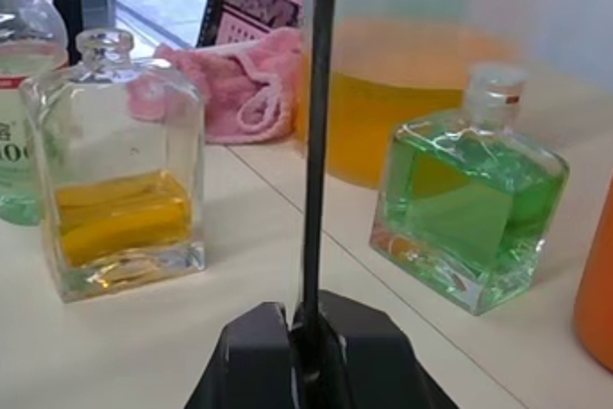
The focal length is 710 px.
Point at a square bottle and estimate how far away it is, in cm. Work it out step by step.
Location: (113, 170)
Edges: (102, 29), (139, 284)
Size in the image = √((139 - 102)² + (284 - 29)²) = 258 px
Physical size ≈ 14.4 cm
Depth = focal length × physical size / size in the image = 710 × 14.4 / 258 = 39.6 cm
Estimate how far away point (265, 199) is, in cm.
50.8
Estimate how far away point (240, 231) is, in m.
0.473
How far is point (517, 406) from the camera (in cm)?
34.3
